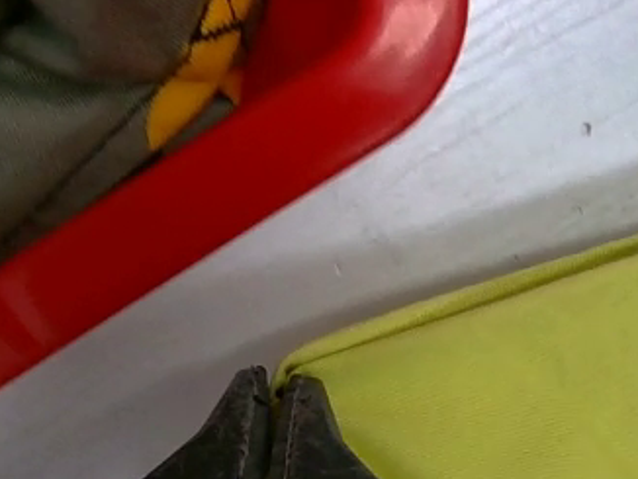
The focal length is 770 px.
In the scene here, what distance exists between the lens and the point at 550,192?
0.593 feet

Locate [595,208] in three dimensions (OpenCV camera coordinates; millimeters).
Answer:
(65, -7, 182)

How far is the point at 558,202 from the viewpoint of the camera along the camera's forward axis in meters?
0.181

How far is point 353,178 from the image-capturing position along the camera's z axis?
178 millimetres

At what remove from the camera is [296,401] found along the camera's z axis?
0.403ft

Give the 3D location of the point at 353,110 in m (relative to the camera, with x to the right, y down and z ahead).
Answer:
(0.004, -0.016, 0.101)

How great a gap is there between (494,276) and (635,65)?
0.057 meters

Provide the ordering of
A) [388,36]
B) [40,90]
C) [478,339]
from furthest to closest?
[478,339], [40,90], [388,36]

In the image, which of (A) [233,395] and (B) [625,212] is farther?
(B) [625,212]

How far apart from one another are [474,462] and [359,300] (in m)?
0.046

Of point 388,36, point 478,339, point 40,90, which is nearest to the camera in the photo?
point 388,36

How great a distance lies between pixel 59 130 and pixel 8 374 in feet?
0.143

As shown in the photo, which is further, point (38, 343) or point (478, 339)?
point (478, 339)

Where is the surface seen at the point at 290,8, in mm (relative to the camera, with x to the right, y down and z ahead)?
(-4, -36, 122)

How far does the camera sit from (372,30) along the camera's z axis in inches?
3.90

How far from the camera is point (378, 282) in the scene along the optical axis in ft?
0.594

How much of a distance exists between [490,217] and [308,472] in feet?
0.338

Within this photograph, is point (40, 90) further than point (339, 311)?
No

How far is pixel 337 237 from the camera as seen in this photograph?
17.9 cm

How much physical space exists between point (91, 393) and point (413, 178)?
91 mm

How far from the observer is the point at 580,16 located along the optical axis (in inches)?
6.95

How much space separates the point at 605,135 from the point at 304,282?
7.7 cm

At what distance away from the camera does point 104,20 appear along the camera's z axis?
0.114 metres
